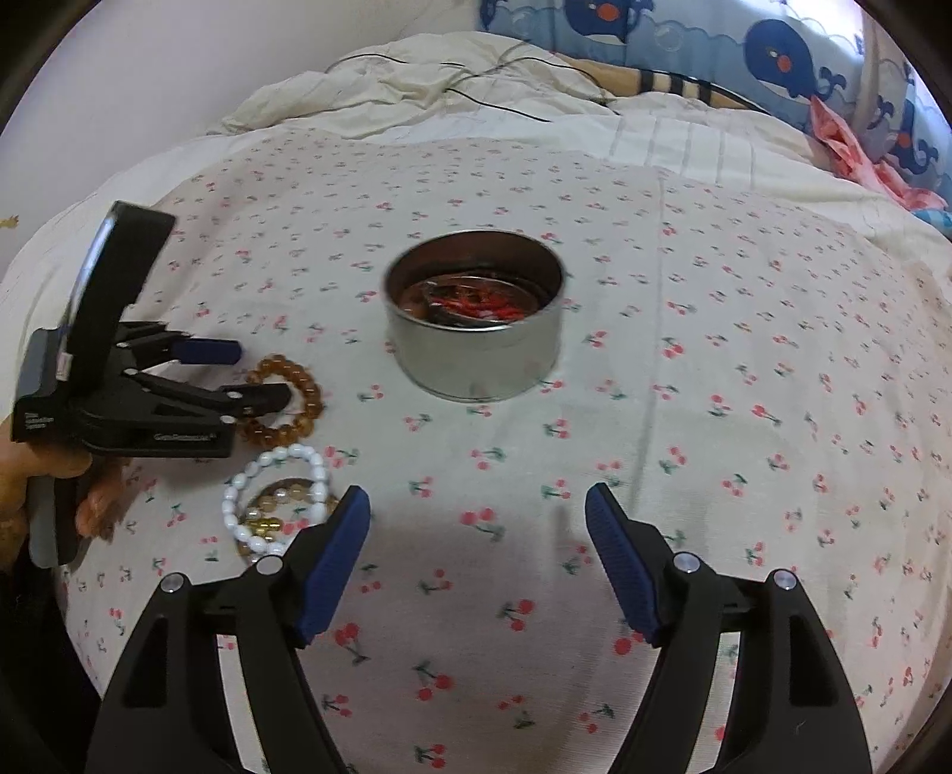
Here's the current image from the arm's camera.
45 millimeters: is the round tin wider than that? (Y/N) Y
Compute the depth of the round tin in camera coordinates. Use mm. 167 millimeters
